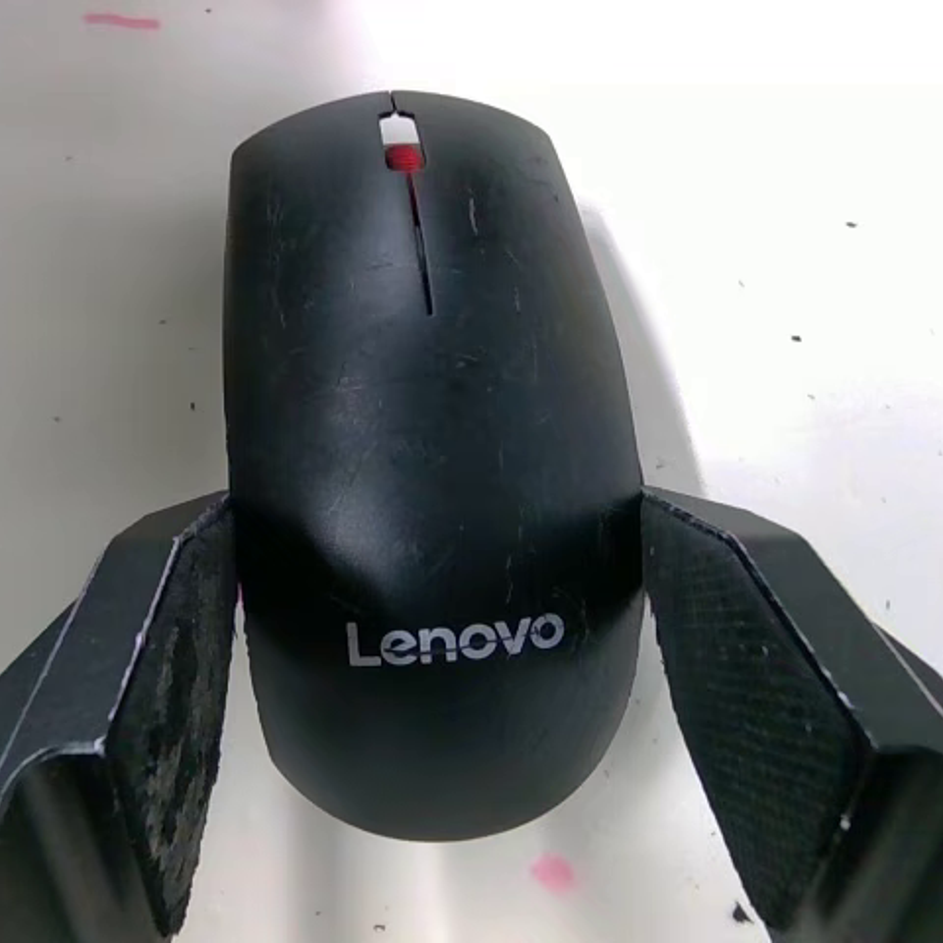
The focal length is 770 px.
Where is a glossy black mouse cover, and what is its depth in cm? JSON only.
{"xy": [433, 446], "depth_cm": 9.0}
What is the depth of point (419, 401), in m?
0.092
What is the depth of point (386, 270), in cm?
10.0
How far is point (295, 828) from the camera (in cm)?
11.0
